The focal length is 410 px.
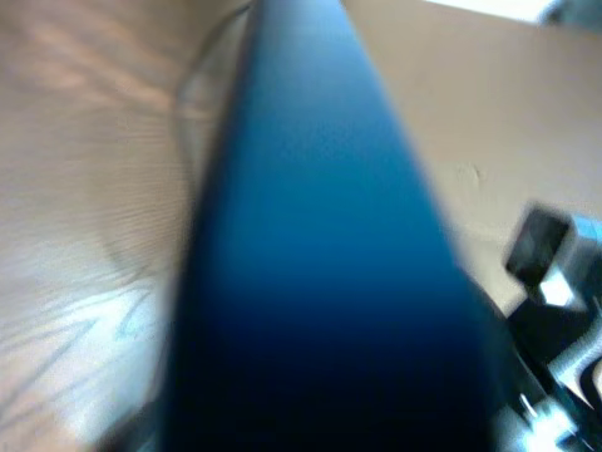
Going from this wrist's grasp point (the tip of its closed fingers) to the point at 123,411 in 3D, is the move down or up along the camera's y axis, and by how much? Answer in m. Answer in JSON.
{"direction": "down", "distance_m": 0.185}

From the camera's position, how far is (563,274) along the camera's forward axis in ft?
0.659

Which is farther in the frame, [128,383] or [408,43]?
[408,43]

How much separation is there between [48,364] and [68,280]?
69mm

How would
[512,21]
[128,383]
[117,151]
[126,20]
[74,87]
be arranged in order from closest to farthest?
[74,87] → [126,20] → [117,151] → [128,383] → [512,21]

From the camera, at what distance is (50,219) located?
25.2 cm

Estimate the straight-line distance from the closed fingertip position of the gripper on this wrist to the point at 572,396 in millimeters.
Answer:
192

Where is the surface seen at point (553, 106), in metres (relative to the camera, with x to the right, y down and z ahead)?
(0.473, -0.225, 0.785)

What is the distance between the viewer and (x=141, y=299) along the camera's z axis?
41.5 cm

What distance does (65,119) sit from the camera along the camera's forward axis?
238 mm

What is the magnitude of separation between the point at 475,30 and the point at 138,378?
2.752 feet

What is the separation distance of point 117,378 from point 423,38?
804 millimetres

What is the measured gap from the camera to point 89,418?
392 mm

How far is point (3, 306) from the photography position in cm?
23.7

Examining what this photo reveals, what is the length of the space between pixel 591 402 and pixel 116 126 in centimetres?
33.3

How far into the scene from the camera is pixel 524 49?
0.786m

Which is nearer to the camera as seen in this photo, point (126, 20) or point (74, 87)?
point (74, 87)

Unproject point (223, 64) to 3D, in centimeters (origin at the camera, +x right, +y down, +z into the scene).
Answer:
(-8.3, -17.1, 42.9)

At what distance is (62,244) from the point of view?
270mm

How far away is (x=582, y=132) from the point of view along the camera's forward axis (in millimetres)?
779

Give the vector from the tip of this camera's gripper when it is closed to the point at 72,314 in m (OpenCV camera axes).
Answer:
(-0.173, 0.035, 0.213)

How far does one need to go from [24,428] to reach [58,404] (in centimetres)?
3.5

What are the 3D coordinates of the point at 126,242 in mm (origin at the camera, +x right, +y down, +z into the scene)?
(-155, 15, 352)

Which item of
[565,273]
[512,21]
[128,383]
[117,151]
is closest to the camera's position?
[565,273]

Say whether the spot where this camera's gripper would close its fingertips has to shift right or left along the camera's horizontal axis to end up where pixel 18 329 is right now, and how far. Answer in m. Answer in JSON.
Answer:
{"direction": "left", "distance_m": 0.179}

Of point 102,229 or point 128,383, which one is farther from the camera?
point 128,383

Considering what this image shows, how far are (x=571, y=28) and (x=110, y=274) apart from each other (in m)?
0.876
